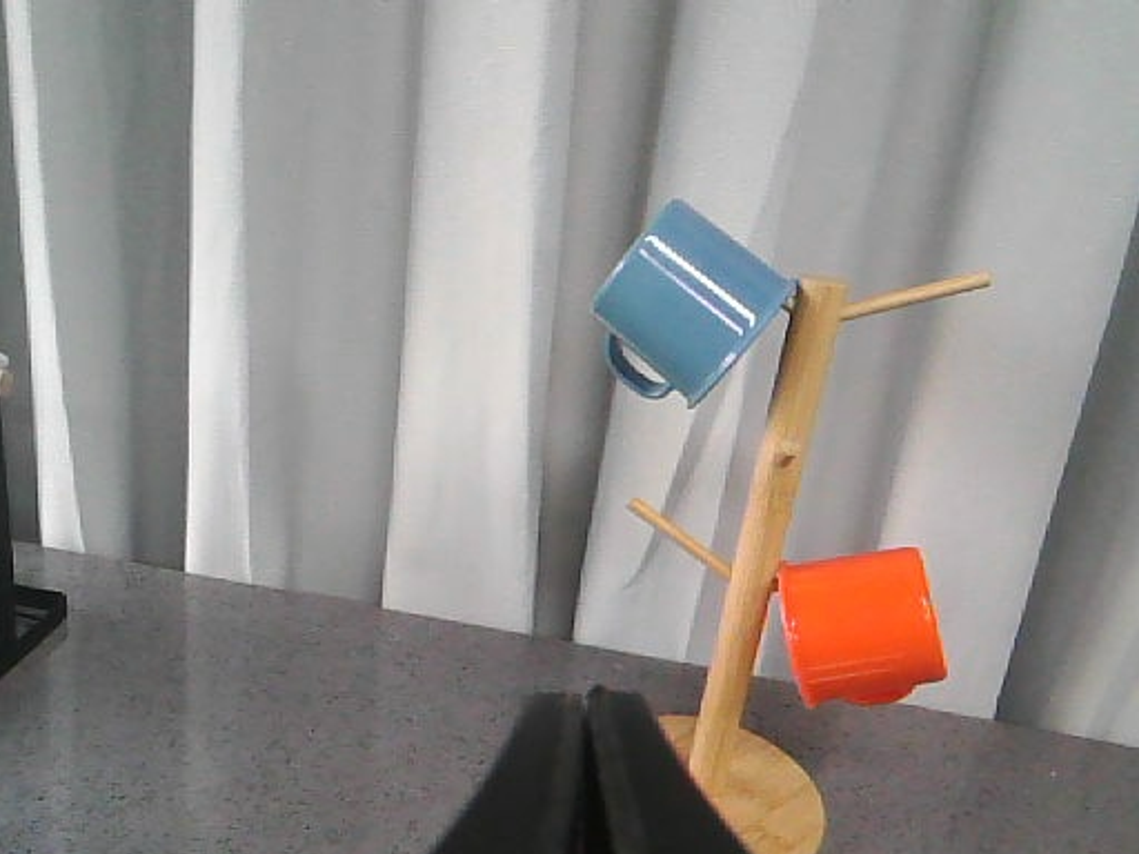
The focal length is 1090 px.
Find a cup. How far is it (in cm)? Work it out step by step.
Location: (688, 299)
Edges: (622, 260), (739, 357)
Apparent size = sqrt((739 - 622)**2 + (357 - 260)**2) = 152 px
True size ~ 6.6 cm
Depth = focal length * true size / apparent size = 1090 * 6.6 / 152 = 47.3 cm
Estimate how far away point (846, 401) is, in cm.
67.2
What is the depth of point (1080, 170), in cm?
56.7
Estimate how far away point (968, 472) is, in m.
0.646
